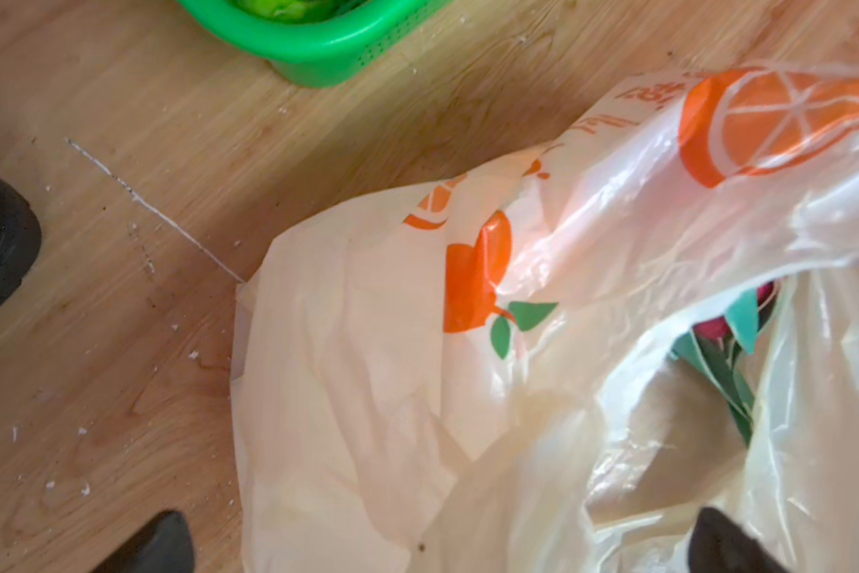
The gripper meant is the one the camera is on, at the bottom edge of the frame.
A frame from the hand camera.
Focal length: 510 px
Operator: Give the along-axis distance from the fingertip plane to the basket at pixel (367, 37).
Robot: I'd say 18.8 centimetres.
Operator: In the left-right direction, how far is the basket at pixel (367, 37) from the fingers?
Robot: About 2.9 centimetres to the left.
